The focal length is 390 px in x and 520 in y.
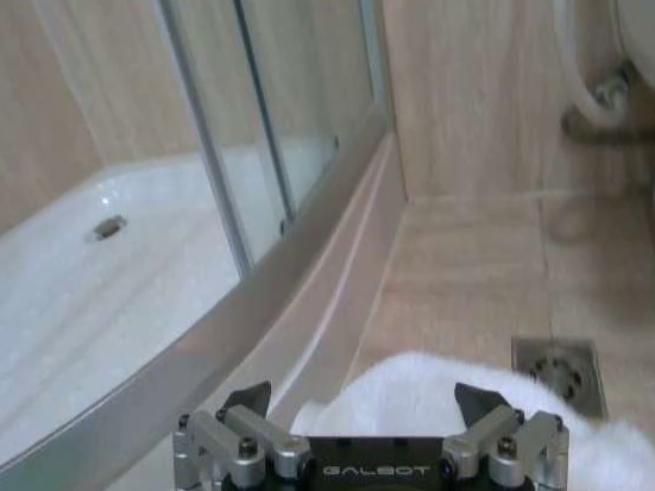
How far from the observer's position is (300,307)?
0.477 meters

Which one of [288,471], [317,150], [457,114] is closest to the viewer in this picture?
[288,471]

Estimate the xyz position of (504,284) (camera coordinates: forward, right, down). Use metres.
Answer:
(0.588, 0.277, 0.046)

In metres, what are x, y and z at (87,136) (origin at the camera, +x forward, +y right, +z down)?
(1.087, -0.652, -0.222)

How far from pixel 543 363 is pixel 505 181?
346mm

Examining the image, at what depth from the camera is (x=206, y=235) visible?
0.766 m

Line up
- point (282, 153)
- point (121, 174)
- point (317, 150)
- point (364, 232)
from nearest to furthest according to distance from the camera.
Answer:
point (282, 153) < point (317, 150) < point (364, 232) < point (121, 174)

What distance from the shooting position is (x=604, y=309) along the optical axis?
1.648ft

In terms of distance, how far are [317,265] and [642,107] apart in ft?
1.870

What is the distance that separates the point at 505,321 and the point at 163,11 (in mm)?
499

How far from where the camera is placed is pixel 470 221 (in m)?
0.729

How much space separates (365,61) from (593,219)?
0.450m

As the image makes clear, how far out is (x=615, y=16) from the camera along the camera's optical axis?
56.5 cm

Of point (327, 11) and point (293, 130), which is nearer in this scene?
point (293, 130)

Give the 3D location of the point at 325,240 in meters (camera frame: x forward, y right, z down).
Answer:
(0.526, -0.002, -0.004)

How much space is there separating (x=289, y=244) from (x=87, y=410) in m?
0.238

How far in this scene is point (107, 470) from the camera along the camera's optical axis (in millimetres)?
365

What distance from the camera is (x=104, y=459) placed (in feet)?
1.192

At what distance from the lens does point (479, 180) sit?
29.95 inches

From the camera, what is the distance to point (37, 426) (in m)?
0.502

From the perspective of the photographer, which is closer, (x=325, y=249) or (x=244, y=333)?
(x=244, y=333)

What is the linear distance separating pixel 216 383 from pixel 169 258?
1.300 ft

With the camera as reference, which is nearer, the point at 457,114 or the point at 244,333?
the point at 244,333
